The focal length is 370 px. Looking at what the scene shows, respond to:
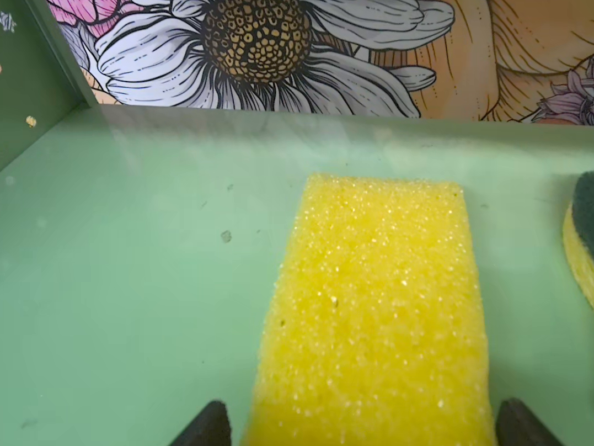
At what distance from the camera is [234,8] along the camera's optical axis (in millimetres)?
327

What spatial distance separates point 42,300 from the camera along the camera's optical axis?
0.17 m

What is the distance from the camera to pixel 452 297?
0.11 metres

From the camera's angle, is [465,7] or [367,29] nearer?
[465,7]

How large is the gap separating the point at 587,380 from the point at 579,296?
0.108 ft

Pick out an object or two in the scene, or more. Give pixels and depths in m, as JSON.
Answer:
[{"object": "shelf", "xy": [44, 306], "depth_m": 0.163}, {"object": "plain yellow sponge", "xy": [371, 306], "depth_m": 0.116}]

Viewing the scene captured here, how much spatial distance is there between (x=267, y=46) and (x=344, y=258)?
0.883ft

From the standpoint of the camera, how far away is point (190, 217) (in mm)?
187

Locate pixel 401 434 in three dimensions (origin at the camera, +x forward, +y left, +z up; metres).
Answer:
(0.090, -0.026, -0.049)

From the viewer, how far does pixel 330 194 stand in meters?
0.15

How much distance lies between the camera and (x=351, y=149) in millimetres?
208

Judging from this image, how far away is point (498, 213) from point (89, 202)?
0.20 m

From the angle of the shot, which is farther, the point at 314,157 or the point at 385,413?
the point at 314,157

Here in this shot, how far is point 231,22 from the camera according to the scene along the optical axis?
335 mm

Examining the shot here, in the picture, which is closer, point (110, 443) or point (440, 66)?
point (110, 443)

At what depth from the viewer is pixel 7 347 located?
154mm

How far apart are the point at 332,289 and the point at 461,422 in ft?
0.17

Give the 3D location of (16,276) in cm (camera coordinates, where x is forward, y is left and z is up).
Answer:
(17.6, 11.2, -2.0)
